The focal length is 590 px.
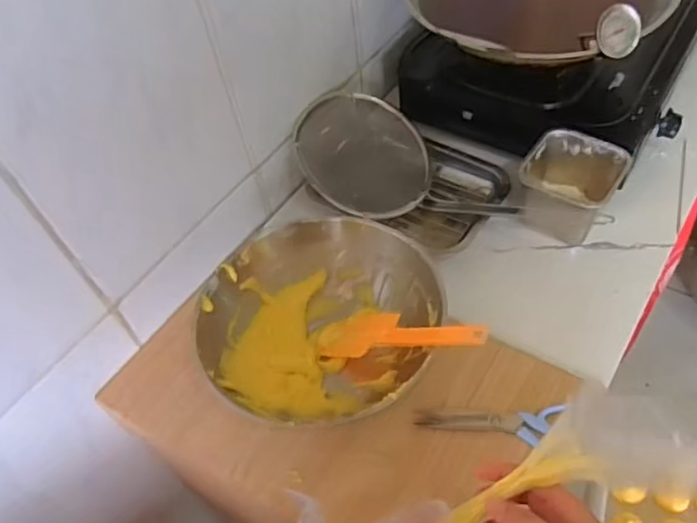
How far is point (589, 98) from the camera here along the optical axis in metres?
0.835

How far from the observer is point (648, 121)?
0.791 meters

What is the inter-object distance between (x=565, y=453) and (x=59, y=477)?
22.98 inches

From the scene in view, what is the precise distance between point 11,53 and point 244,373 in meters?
0.341

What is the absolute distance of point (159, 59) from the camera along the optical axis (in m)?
0.603

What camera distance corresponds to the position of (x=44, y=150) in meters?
0.538

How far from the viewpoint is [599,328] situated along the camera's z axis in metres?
0.699

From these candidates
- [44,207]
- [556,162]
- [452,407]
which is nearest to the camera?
[44,207]

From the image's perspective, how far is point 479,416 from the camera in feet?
2.005

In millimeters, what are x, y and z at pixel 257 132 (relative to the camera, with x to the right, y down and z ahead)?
(-106, -152, 756)

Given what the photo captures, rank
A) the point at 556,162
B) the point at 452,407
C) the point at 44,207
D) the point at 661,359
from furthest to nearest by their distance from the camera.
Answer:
the point at 661,359, the point at 556,162, the point at 452,407, the point at 44,207

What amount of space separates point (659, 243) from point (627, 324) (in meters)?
0.133

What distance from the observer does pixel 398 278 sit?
0.697 meters

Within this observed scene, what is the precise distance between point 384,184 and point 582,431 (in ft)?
1.777

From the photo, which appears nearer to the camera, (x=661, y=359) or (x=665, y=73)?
(x=665, y=73)

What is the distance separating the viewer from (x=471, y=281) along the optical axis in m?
0.769

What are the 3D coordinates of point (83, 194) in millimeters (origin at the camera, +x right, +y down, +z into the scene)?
(-242, -57, 584)

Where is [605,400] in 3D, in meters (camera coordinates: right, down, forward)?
(0.185, 0.100, 0.395)

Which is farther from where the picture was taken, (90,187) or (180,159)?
(180,159)

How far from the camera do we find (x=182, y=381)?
70.5 centimetres

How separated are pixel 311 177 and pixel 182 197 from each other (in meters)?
0.210

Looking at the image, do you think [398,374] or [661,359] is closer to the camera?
[398,374]

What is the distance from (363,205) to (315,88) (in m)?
0.166
